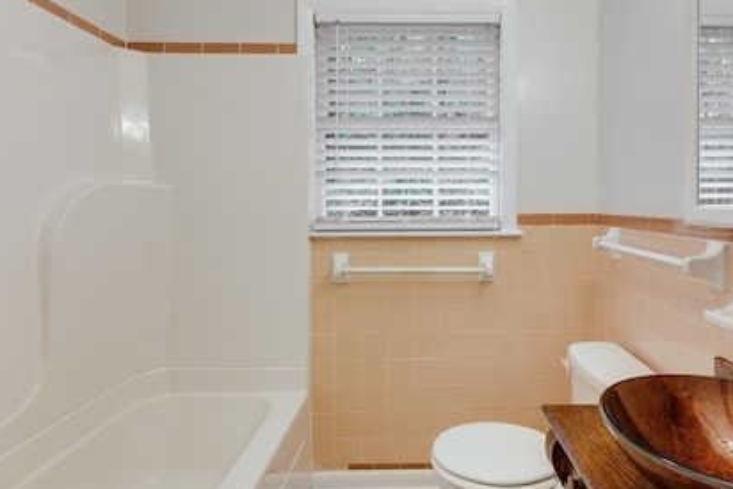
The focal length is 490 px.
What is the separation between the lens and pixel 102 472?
1.91 meters

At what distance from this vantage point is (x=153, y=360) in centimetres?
216

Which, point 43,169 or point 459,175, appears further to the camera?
point 459,175

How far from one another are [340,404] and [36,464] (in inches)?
40.1

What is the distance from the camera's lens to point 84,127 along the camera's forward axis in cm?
186

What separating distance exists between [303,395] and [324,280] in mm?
476

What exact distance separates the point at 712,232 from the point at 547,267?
828 millimetres

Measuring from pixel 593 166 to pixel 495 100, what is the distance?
51cm

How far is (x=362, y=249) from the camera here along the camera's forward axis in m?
2.08

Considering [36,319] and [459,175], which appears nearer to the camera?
[36,319]

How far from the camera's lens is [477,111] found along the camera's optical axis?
209 centimetres

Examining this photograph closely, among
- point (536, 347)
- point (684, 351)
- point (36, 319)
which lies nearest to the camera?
point (684, 351)

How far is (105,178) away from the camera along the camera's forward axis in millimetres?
1961

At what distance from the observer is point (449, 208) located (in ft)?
6.98

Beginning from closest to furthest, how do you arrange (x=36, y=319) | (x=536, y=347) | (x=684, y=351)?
1. (x=684, y=351)
2. (x=36, y=319)
3. (x=536, y=347)

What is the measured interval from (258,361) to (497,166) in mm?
1322

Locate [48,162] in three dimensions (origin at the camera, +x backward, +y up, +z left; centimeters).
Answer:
(-172, 27, 102)

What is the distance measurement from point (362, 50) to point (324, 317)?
1.17m

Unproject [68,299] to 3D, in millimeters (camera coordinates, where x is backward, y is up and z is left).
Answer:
(-1777, -179, 981)

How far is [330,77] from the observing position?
214cm

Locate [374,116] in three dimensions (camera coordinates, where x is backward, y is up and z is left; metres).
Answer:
(-2.13, 0.57, -0.05)

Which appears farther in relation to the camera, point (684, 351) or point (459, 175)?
point (459, 175)

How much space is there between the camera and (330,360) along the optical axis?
213 cm
